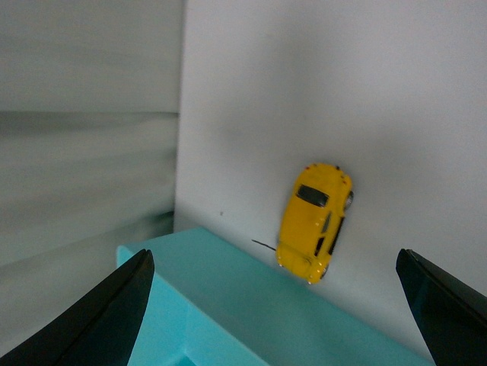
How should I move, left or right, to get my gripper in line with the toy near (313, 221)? right
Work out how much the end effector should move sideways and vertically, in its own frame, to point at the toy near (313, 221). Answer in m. right: 0.046, down: 0.072
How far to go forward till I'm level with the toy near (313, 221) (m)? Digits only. 0.115
